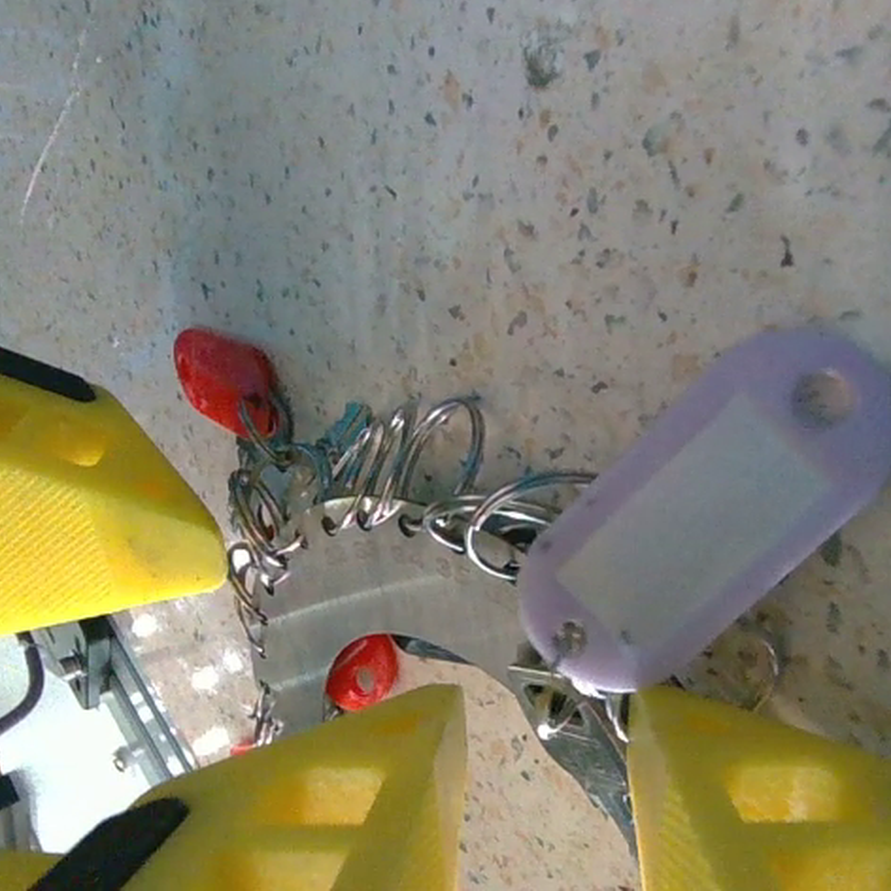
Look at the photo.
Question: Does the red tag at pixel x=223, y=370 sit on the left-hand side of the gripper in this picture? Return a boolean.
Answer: true

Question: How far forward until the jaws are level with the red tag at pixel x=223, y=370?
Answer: 9.2 centimetres

